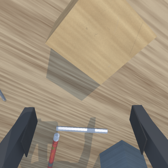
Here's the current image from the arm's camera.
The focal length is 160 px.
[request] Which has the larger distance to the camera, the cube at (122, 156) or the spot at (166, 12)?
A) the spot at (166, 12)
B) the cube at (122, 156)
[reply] B
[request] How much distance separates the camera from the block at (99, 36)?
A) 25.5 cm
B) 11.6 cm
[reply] B
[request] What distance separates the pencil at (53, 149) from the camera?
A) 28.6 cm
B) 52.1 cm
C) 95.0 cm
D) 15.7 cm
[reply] A
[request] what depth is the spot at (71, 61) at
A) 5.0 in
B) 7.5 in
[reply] A
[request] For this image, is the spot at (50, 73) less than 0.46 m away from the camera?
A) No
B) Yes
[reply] B
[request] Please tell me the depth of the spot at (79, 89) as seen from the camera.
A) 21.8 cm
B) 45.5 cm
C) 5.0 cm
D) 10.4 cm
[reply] A
